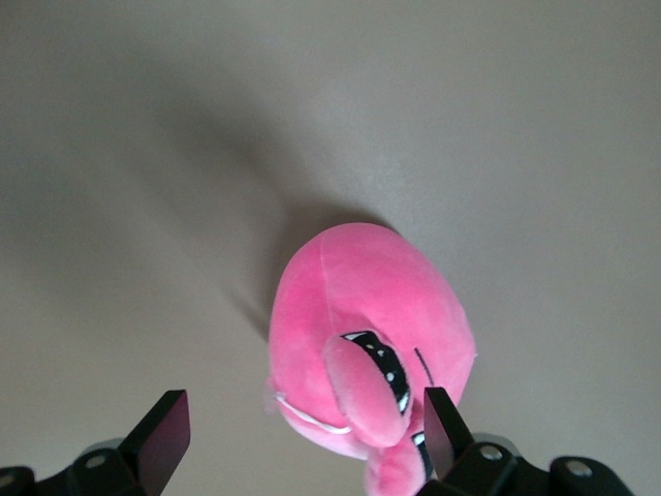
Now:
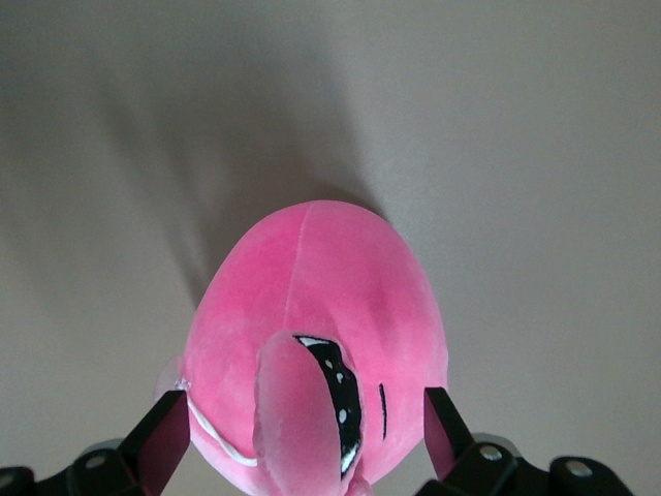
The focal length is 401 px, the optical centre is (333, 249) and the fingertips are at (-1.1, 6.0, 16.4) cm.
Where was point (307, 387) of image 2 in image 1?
[359, 365]
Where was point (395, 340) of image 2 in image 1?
[414, 314]
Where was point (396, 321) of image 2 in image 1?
[410, 301]
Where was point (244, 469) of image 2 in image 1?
[342, 437]
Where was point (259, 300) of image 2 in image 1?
[310, 320]
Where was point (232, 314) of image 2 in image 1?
[295, 336]
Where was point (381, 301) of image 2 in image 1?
[395, 290]
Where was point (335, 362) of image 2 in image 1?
[374, 343]
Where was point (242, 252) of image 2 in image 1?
[286, 290]
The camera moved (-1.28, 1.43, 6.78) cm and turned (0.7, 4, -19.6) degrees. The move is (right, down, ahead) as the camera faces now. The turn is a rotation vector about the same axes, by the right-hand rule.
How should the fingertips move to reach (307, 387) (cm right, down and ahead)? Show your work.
Same point in image 1: (359, 365)
Lens distortion: small, but the point shifts too little to triangulate reliably
Depth by eye ≈ 14.4 cm
Right of the camera = (x - centre x) * depth / focal length = (307 - 333) * 14.4 / 401 = -0.9 cm
Down from the camera = (y - centre y) * depth / focal length = (387 - 249) * 14.4 / 401 = 5.0 cm
Offset = (right, down, depth) - fingertips = (-0.9, 5.0, 14.4) - (-1.1, 6.0, 16.4) = (0.2, -1.0, -2.0) cm
Between the fingers? maybe
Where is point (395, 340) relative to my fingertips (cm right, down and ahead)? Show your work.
Same point in image 1: (414, 314)
Lens distortion: small
Corrected for the turn = (414, 314) rotated by (-0.7, -4, 19.6) degrees = (359, 337)
Disparity in x = 359 - 395 = -36 px
Pixels from centre = 359 - 333 = 26 px
Depth = (focal length * move right - pixels from centre * move ahead) / disparity = (401 * (-1.28) - 26 * 6.78) / (-36) = (-513.28 - 176.28) / (-36) = -689.56 / (-36) = 19.2 cm
Right of the camera = (x - centre x) * depth / focal length = (395 - 333) * 19.2 / 401 = 3.0 cm
Down from the camera = (y - centre y) * depth / focal length = (340 - 249) * 19.2 / 401 = 4.4 cm
Offset = (right, down, depth) - fingertips = (3.0, 4.4, 19.2) - (-1.1, 6.0, 16.4) = (4.1, -1.6, 2.8) cm
Between the fingers? no
